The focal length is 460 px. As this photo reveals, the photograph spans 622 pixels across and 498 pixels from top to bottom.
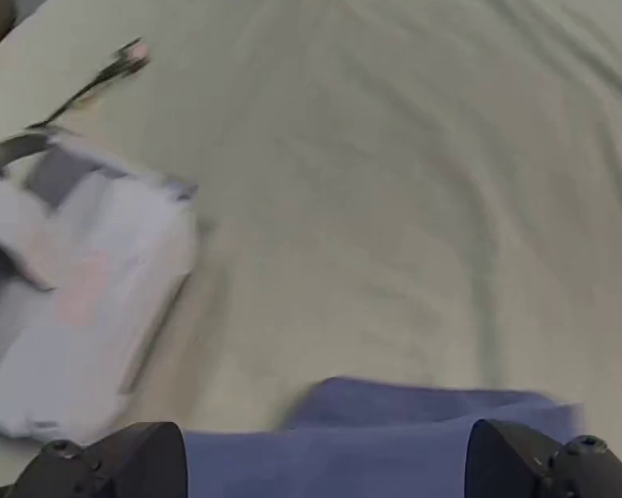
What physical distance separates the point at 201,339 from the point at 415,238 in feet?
0.565

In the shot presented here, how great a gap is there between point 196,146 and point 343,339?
234 millimetres

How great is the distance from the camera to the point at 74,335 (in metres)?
0.236

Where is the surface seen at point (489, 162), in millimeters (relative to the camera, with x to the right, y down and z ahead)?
(156, -74, 372)

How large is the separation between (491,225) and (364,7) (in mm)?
382

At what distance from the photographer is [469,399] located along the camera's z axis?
0.261 metres

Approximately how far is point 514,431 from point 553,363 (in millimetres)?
210

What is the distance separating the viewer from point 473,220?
339 millimetres

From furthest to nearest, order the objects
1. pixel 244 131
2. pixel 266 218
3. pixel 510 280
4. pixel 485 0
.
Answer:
pixel 485 0 → pixel 244 131 → pixel 266 218 → pixel 510 280

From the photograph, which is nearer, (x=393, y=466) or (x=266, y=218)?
(x=393, y=466)

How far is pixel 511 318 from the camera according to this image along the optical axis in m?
0.290

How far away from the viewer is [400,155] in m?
0.385

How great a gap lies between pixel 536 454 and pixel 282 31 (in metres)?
0.552

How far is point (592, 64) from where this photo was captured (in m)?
0.453

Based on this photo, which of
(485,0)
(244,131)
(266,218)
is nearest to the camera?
(266,218)

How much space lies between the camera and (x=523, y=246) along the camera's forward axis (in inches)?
12.66

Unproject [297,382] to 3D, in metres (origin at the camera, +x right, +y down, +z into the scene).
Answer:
(-0.009, 0.085, 0.280)

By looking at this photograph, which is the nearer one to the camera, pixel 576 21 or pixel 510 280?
pixel 510 280

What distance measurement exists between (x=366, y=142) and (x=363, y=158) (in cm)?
2.0

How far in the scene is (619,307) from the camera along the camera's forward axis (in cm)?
28.4

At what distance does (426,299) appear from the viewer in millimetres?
306

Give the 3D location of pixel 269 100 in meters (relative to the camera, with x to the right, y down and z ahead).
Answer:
(-0.043, -0.150, 0.443)

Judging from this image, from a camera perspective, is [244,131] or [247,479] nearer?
[247,479]
